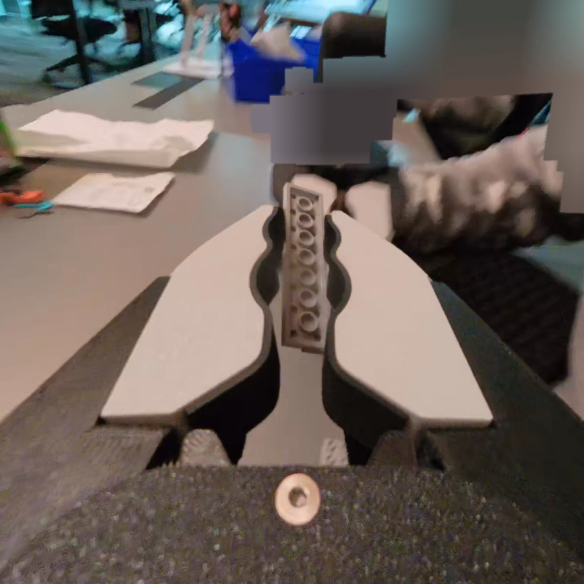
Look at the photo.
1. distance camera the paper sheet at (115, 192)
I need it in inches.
16.9 inches
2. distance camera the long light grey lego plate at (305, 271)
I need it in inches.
5.2 inches
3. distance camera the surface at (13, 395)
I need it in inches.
9.8 inches
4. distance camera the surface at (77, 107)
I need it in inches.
26.4 inches
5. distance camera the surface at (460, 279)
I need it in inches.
13.3 inches
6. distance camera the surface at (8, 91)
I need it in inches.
107.7 inches
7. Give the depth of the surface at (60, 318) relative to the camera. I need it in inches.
11.5 inches
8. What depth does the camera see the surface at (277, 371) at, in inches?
3.3 inches
